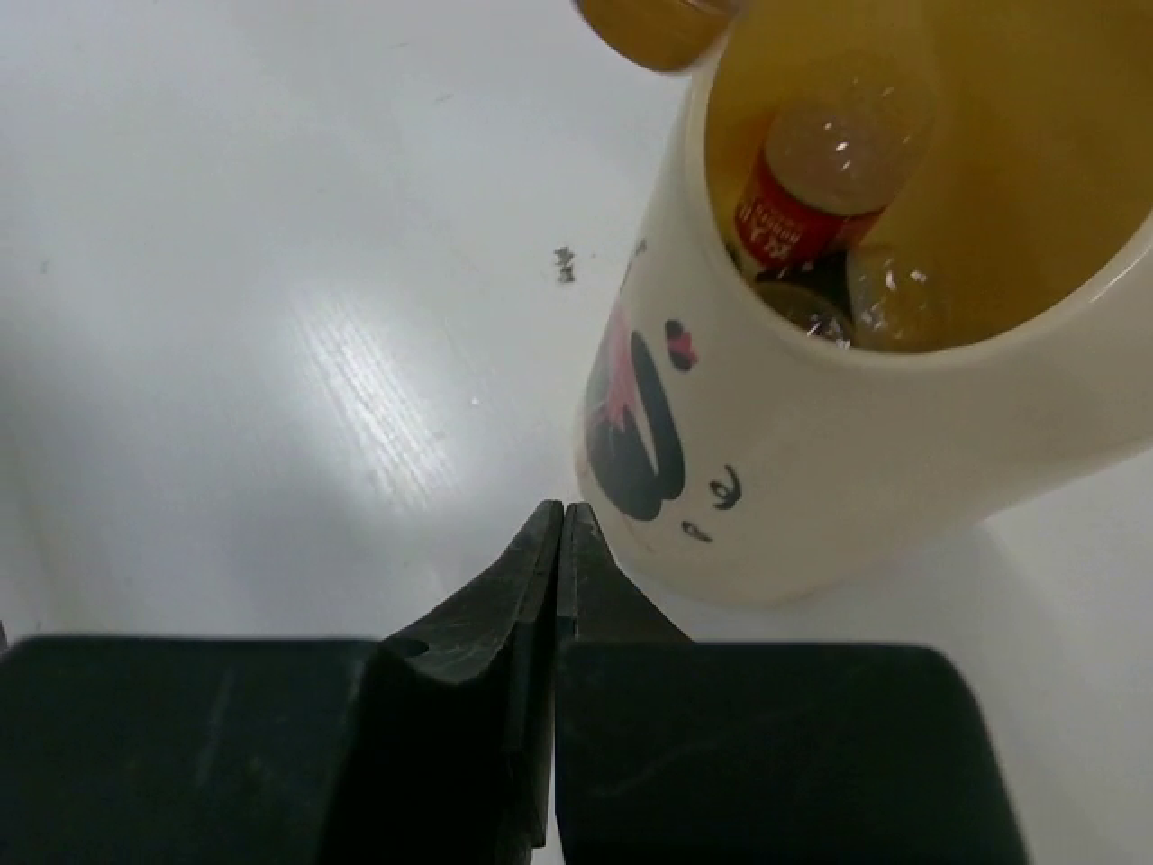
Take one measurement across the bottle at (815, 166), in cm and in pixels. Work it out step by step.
Physical span: about 5.7 cm
Edges: (768, 134), (881, 212)
Span in the image = sqrt((881 - 768)^2 + (212 - 134)^2) = 137 px
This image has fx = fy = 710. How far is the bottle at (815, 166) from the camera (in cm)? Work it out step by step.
Distance = focal length * physical span / span in the image = 710 * 5.7 / 137 = 29.5 cm
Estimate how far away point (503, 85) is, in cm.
55.7
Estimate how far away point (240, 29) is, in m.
0.54
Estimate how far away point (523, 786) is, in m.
0.06
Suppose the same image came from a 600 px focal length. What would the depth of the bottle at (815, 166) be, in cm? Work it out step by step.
Distance = focal length * physical span / span in the image = 600 * 5.7 / 137 = 25.0 cm
